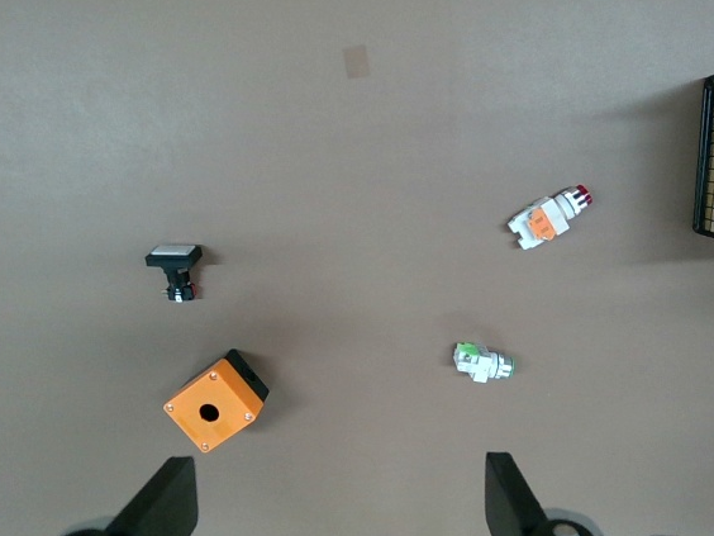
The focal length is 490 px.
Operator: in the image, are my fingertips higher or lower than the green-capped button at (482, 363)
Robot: lower
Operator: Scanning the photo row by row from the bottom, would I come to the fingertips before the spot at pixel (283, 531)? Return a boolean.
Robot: false
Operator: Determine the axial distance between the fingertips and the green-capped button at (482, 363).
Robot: 36.4 centimetres
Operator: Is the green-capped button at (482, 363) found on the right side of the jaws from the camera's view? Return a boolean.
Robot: true
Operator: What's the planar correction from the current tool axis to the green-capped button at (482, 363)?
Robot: 12.7 centimetres to the right, then 5.9 centimetres down
